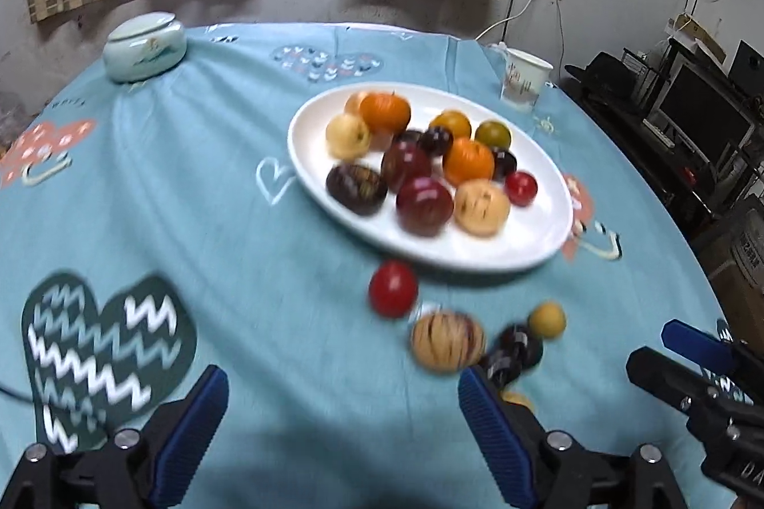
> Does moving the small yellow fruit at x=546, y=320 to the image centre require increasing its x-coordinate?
no
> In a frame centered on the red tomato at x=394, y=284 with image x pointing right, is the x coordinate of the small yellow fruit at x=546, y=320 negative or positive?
positive
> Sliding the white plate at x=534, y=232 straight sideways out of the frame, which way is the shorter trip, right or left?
right
